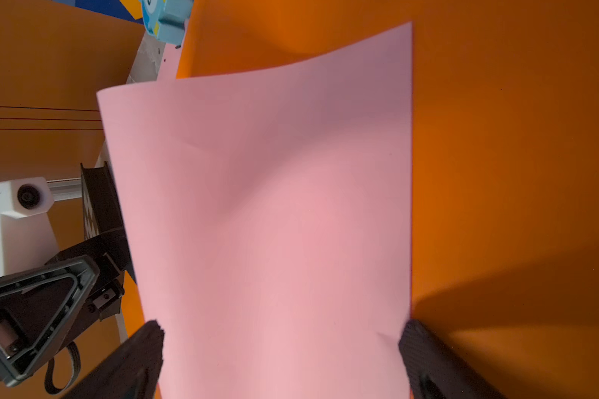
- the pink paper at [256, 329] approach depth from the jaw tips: 3.0 centimetres
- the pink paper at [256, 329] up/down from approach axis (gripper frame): 3.8 centimetres down
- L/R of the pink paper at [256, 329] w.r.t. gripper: left
